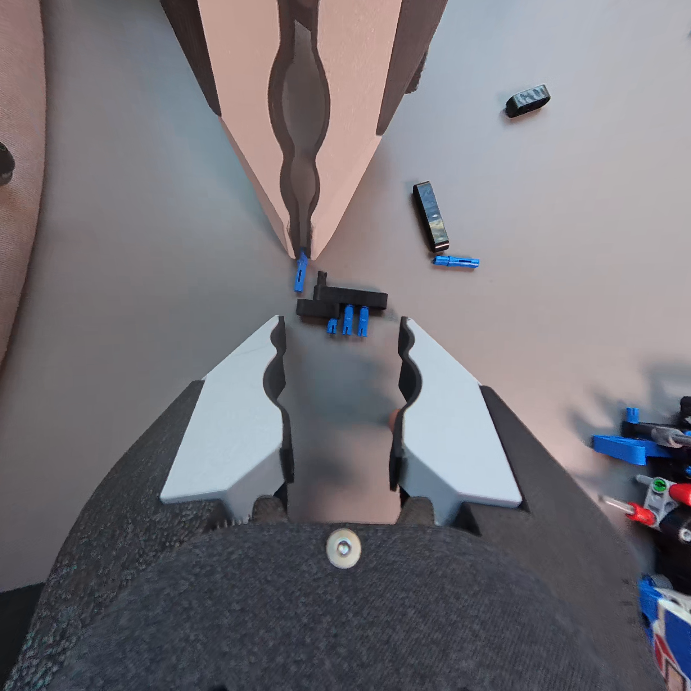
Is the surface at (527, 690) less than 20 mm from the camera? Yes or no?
No
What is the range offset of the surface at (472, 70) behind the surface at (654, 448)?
23 mm
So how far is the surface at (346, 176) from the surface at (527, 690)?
141 mm
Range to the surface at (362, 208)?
162 mm
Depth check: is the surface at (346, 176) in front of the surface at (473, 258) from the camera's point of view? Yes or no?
Yes
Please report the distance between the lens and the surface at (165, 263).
157 mm
